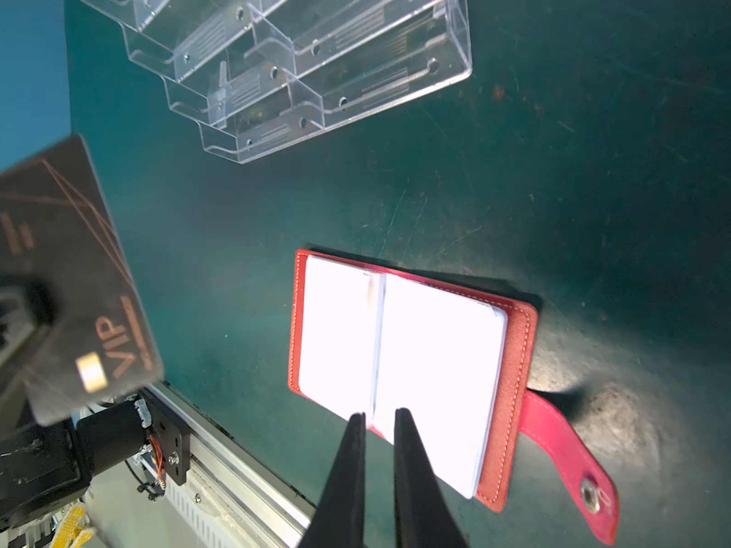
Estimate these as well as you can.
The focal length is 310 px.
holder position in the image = <403, 360>
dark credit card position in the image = <61, 285>
